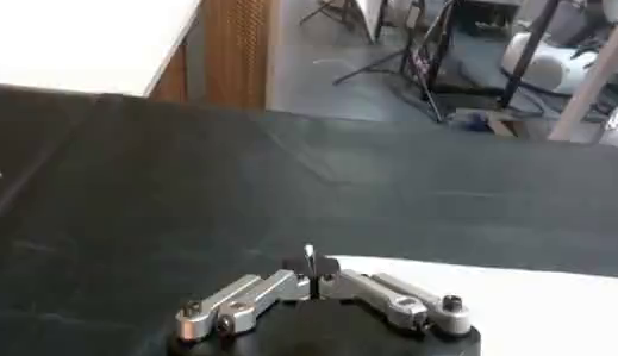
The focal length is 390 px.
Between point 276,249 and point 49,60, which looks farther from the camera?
point 49,60

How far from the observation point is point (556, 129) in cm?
177.3

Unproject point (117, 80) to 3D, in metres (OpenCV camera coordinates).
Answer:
(-0.195, -0.099, 0.389)

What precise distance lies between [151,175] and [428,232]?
0.642ft

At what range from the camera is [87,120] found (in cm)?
31.2

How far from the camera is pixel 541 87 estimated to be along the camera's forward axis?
2711 mm

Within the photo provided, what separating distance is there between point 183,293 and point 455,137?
0.920 ft

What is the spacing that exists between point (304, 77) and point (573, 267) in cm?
231.7

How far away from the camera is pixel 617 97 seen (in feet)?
9.339

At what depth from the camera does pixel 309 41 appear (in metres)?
2.986

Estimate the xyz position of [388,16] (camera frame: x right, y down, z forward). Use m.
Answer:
(0.682, -1.390, 3.370)

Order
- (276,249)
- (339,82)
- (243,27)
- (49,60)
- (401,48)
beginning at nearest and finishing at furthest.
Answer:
(276,249), (49,60), (243,27), (339,82), (401,48)

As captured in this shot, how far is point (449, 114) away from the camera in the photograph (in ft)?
7.407

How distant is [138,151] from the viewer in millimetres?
291

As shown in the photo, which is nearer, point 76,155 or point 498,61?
point 76,155

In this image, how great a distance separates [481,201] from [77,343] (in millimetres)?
276

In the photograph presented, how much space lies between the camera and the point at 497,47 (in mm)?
3423

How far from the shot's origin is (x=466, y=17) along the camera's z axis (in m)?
3.879

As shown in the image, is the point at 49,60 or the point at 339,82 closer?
the point at 49,60

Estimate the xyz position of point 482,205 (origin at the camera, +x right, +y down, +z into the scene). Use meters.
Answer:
(0.130, 0.020, 0.301)

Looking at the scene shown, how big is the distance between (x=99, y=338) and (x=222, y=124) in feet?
0.642

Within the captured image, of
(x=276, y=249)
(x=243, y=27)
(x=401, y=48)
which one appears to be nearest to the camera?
(x=276, y=249)

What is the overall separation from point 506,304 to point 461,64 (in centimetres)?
311.6
